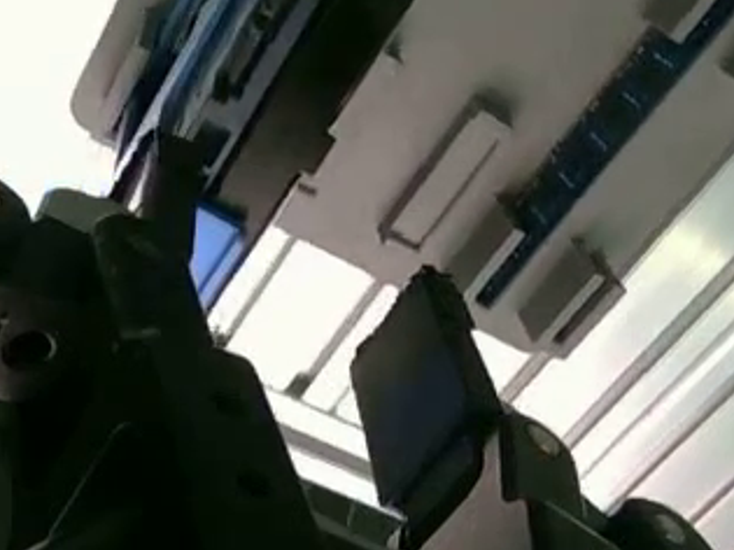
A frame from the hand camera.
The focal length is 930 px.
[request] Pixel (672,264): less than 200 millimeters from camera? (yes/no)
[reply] no
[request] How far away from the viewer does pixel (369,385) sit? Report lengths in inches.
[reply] 6.0 inches
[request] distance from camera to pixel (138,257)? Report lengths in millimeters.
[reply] 106 millimeters
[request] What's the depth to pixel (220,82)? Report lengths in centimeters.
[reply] 15.6 centimeters
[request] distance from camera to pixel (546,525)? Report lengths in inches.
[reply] 3.9 inches
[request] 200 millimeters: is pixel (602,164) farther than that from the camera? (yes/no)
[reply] yes
